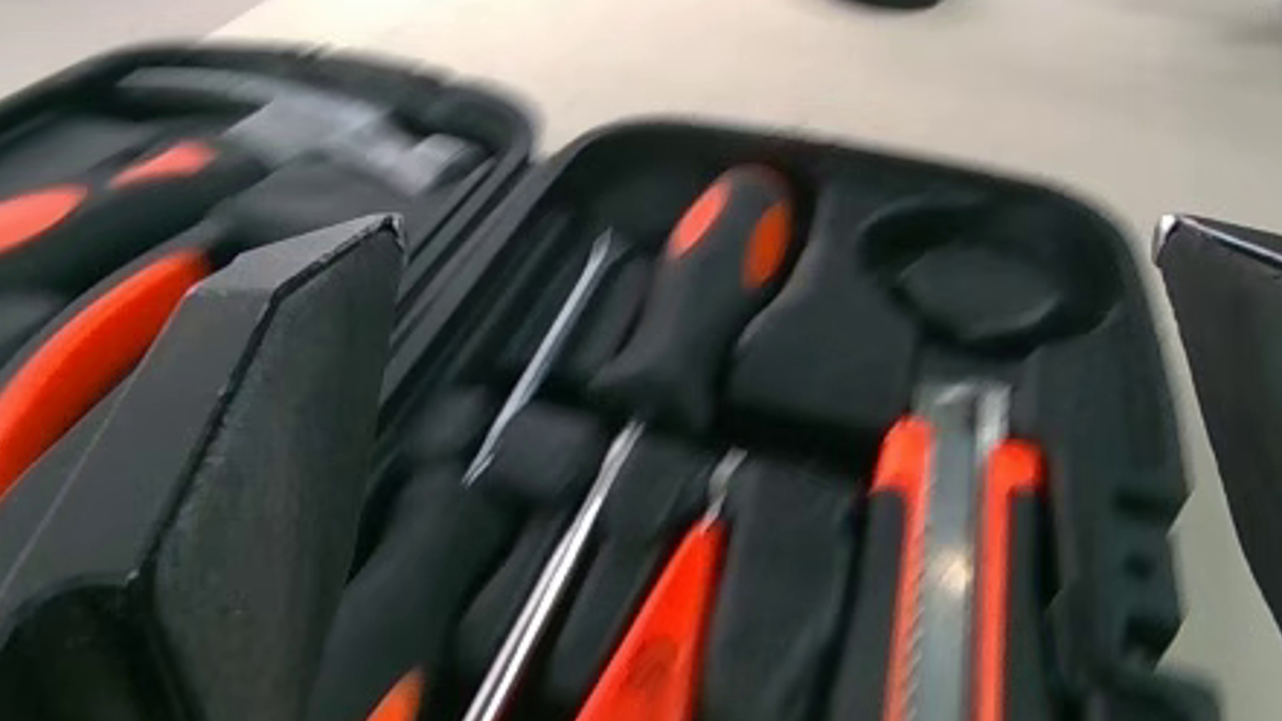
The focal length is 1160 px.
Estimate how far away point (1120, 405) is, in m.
0.223
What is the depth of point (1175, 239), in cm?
10.2
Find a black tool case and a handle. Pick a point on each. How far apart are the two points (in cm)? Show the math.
Black tool case: pixel (164, 588), depth ≈ 5.9 cm
Handle: pixel (728, 251), depth ≈ 26.2 cm
Offset across the image ≈ 3.7 cm
Depth offset = 26.2 − 5.9 = 20.3 cm
Straight-line distance = √(offset across the image² + depth offset²) = √(3.7² + 20.3²) = 20.6 cm
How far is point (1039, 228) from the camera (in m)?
0.277
